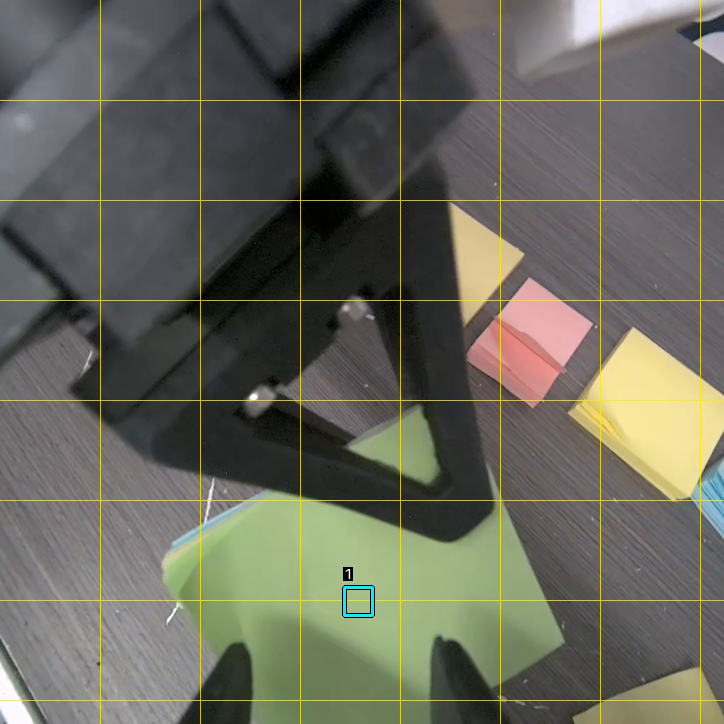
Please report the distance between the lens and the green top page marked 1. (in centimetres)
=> Approx. 11.2 cm
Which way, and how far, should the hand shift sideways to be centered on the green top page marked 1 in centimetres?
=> 0.1 cm to the right
